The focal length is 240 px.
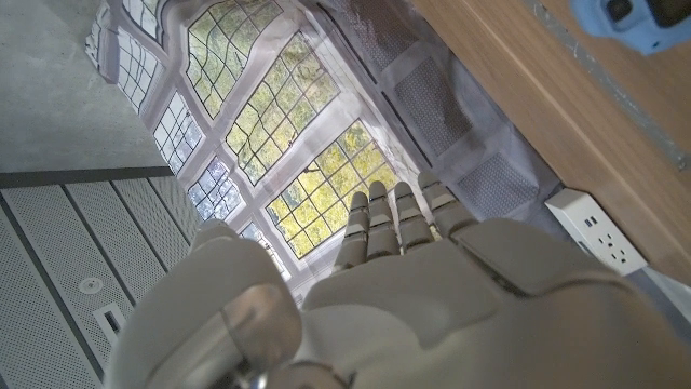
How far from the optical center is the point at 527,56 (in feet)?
0.990

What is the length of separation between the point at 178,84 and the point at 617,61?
0.922 metres

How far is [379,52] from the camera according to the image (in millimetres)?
507

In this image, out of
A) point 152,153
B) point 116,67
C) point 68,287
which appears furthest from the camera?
point 152,153

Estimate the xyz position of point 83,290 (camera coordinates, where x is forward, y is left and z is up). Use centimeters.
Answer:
(102.6, 109.4, -35.1)

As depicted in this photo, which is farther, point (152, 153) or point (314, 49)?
point (152, 153)

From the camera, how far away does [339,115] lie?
1.776 ft

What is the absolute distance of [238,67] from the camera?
61.4 centimetres

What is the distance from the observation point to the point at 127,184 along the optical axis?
4.696 ft

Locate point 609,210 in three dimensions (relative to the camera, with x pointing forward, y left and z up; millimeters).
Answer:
(382, -429, -14)

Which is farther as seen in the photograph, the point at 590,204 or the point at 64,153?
the point at 64,153

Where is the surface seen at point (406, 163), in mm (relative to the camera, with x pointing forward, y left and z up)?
(530, -147, 75)

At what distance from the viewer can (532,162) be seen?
0.476 m

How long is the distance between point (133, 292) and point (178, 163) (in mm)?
781

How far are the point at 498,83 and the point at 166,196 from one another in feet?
6.019

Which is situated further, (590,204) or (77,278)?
(77,278)

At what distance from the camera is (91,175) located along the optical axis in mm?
1306

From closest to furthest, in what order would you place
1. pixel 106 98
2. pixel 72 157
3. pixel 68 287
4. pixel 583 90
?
pixel 583 90 → pixel 68 287 → pixel 106 98 → pixel 72 157

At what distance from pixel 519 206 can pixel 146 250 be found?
65.02 inches

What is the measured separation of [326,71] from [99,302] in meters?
1.316

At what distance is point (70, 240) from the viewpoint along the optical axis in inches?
42.87

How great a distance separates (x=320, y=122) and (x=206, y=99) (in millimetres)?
377

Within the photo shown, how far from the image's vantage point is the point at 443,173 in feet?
1.731
